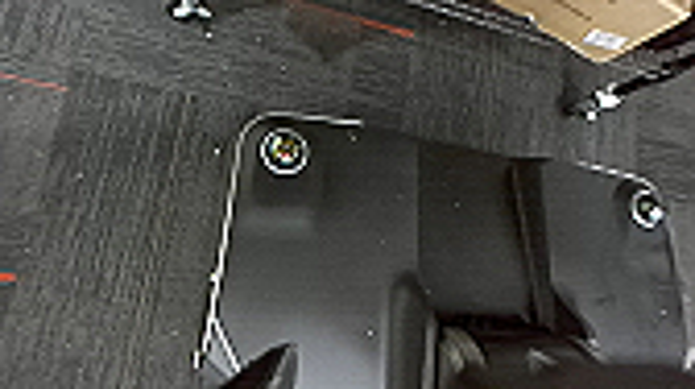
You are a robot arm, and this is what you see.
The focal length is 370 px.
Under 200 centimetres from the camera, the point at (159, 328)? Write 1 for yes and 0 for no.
1
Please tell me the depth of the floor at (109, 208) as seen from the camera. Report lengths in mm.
About 633 millimetres from the camera.
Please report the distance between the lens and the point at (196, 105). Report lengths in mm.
Estimated at 687 millimetres.
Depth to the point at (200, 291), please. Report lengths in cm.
Maybe 65.5 centimetres.
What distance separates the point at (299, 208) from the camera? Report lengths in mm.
Its depth is about 430 millimetres.
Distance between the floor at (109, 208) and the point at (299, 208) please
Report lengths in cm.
About 40.5 centimetres.
